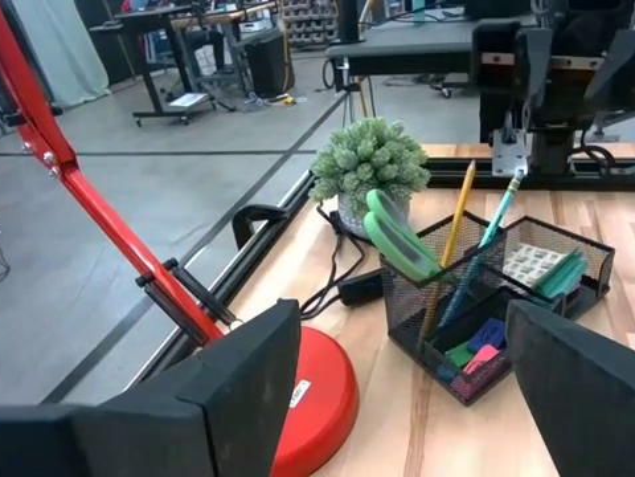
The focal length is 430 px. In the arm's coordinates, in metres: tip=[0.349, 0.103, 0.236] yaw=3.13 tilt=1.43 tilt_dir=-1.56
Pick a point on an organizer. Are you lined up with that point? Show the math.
Organizer: at (404, 316)
Going straight down, the gripper lands: below the picture
Offset right in the picture ≈ 0.005 m
Offset up in the picture ≈ 0.214 m
Picture right, in the arm's axes = (cos(yaw), sin(yaw)) = (cos(3.13), sin(3.13)) = (-1.000, 0.012)
Picture up, in the arm's axes = (-sin(yaw), cos(yaw)) = (-0.012, -1.000)
Move = offset right × picture right + offset up × picture up = 0.005 × (-1.000, 0.012) + 0.214 × (-0.012, -1.000) = (-0.008, -0.214) m
Goal = tip + move = (0.349, 0.103) + (-0.008, -0.214) = (0.341, -0.111) m
Distance to move = √((-0.008)² + (-0.214)²) = 0.214 m
Lined up (within 0.02 m)? 0.214 ≥ 0.02, so no
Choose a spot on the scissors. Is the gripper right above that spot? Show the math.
Scissors: at (393, 237)
Going straight down, the gripper lands: below the picture
Offset right in the picture ≈ 0.002 m
Offset up in the picture ≈ 0.188 m
Picture right, in the arm's axes = (cos(yaw), sin(yaw)) = (cos(3.13), sin(3.13)) = (-1.000, 0.012)
Picture up, in the arm's axes = (-sin(yaw), cos(yaw)) = (-0.012, -1.000)
Move = offset right × picture right + offset up × picture up = 0.002 × (-1.000, 0.012) + 0.188 × (-0.012, -1.000) = (-0.004, -0.188) m
Goal = tip + move = (0.349, 0.103) + (-0.004, -0.188) = (0.345, -0.085) m
Distance to move = √((-0.004)² + (-0.188)²) = 0.188 m
Lined up (within 0.02 m)? 0.188 ≥ 0.02, so no
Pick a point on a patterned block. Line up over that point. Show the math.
Patterned block: at (529, 263)
Going straight down, the gripper lands: below the picture
Offset right in the picture ≈ 0.144 m
Offset up in the picture ≈ 0.304 m
Picture right, in the arm's axes = (cos(yaw), sin(yaw)) = (cos(3.13), sin(3.13)) = (-1.000, 0.012)
Picture up, in the arm's axes = (-sin(yaw), cos(yaw)) = (-0.012, -1.000)
Move = offset right × picture right + offset up × picture up = 0.144 × (-1.000, 0.012) + 0.304 × (-0.012, -1.000) = (-0.148, -0.302) m
Goal = tip + move = (0.349, 0.103) + (-0.148, -0.302) = (0.201, -0.199) m
Distance to move = √((-0.148)² + (-0.302)²) = 0.336 m
Lined up before the move (within 0.02 m)? 0.336 ≥ 0.02, so no
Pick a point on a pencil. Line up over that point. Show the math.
Pencil: at (454, 228)
Going straight down, the gripper lands: below the picture
Offset right in the picture ≈ 0.056 m
Offset up in the picture ≈ 0.253 m
Picture right, in the arm's axes = (cos(yaw), sin(yaw)) = (cos(3.13), sin(3.13)) = (-1.000, 0.012)
Picture up, in the arm's axes = (-sin(yaw), cos(yaw)) = (-0.012, -1.000)
Move = offset right × picture right + offset up × picture up = 0.056 × (-1.000, 0.012) + 0.253 × (-0.012, -1.000) = (-0.059, -0.252) m
Goal = tip + move = (0.349, 0.103) + (-0.059, -0.252) = (0.290, -0.149) m
Distance to move = √((-0.059)² + (-0.252)²) = 0.259 m
Lined up before the move (within 0.02 m)? 0.259 ≥ 0.02, so no
